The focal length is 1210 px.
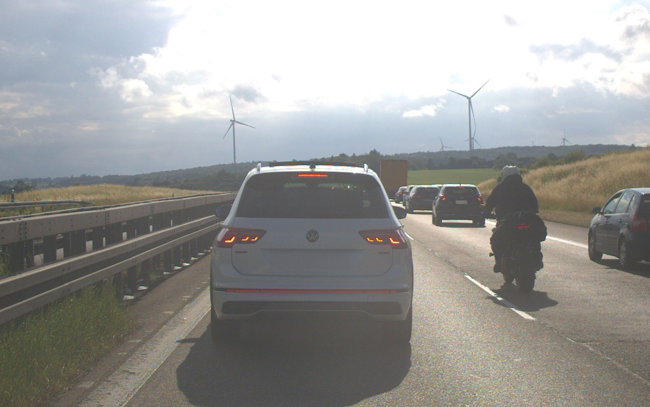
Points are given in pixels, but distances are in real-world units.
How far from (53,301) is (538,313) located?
6145 mm

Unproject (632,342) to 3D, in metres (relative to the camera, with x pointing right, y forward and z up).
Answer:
(2.88, 11.30, -1.30)

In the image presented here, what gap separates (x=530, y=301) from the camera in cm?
1529

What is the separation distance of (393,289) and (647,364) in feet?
7.25

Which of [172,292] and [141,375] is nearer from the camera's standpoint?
[141,375]

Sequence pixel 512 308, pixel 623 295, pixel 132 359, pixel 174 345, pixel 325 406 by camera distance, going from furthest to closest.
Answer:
1. pixel 623 295
2. pixel 512 308
3. pixel 174 345
4. pixel 132 359
5. pixel 325 406

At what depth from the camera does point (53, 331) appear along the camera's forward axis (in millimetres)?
9021

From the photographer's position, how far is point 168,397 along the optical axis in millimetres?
8516

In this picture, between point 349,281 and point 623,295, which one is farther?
point 623,295

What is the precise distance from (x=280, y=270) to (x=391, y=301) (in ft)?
3.16

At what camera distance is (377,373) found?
9598mm

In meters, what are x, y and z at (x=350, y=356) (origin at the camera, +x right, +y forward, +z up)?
(0.22, 10.33, -1.30)

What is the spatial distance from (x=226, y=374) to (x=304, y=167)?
10.7ft

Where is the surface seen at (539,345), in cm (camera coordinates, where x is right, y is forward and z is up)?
(199, 1122, -131)

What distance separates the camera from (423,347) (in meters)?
10.9

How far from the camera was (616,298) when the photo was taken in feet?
52.2

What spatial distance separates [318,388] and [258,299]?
1030 millimetres

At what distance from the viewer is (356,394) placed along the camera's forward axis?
28.2ft

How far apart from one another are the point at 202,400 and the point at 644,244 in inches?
530

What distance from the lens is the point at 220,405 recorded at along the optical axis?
27.1 ft

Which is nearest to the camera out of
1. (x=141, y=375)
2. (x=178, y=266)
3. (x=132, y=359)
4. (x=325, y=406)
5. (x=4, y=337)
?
(x=325, y=406)

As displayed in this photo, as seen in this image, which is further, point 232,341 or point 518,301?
point 518,301

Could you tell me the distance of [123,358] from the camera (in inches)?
408
